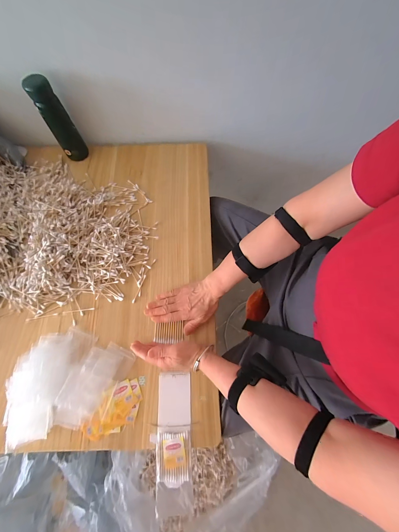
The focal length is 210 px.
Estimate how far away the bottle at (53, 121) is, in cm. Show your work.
Opposite edges: (29, 75), (84, 159)
Real size ≈ 24.5 cm
Apparent size = √((84 - 29)² + (159 - 75)²) = 100 px
Depth = focal length · real size / apparent size = 210 · 24.5 / 100 = 51.5 cm
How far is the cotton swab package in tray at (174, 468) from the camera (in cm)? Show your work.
Opposite edges: (174, 430), (174, 517)
Real size ≈ 15.5 cm
Apparent size = 517 - 430 = 87 px
Depth = focal length · real size / apparent size = 210 · 15.5 / 87 = 37.4 cm
